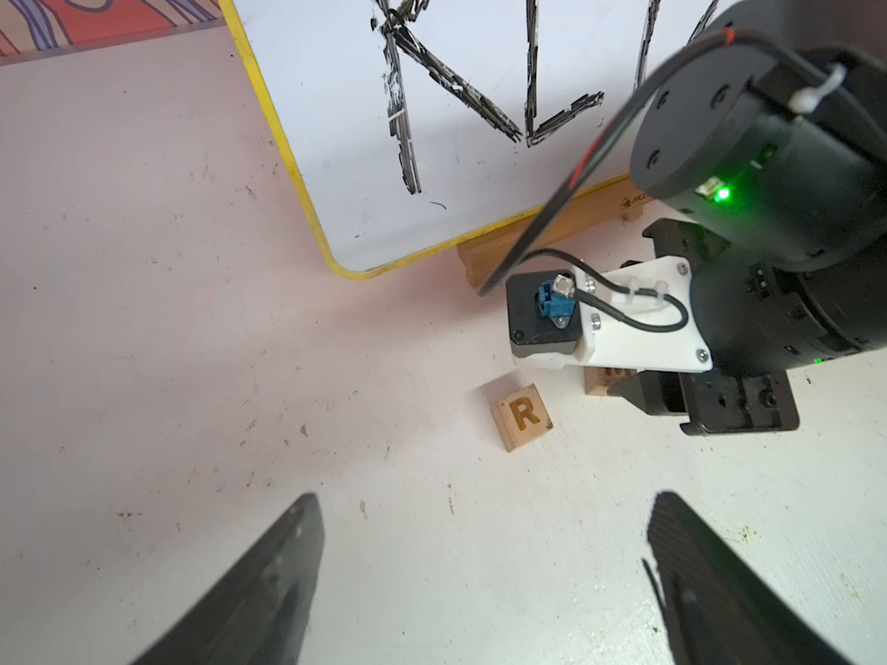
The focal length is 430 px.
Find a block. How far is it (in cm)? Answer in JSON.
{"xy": [520, 413], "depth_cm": 29.0}
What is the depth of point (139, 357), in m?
0.306
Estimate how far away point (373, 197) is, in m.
0.266
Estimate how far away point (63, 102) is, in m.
0.394
